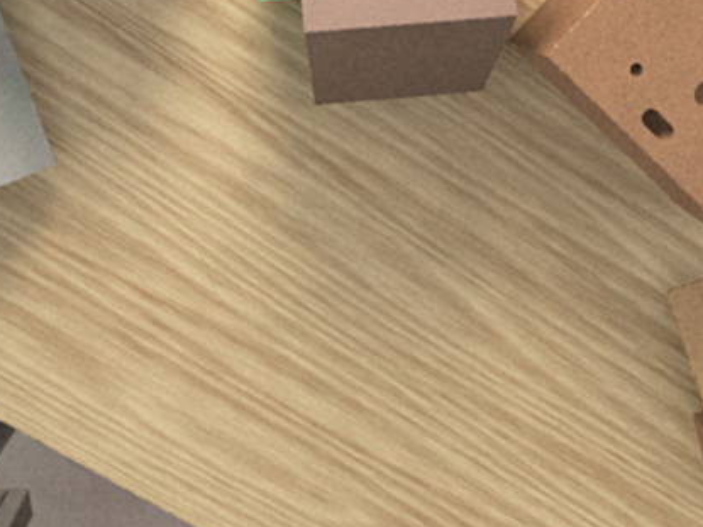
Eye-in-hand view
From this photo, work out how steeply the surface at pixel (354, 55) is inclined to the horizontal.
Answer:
Approximately 67 degrees
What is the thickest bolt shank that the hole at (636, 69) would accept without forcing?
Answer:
Approximately 0.5 centimeters
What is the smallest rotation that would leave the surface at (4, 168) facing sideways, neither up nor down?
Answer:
Approximately 43 degrees
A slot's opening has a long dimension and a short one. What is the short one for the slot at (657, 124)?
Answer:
Approximately 0.7 centimeters
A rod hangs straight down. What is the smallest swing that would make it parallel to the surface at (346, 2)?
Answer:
Approximately 67 degrees
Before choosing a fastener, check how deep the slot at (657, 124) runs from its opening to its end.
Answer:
Approximately 1.3 centimeters
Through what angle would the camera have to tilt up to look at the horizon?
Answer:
Approximately 73 degrees
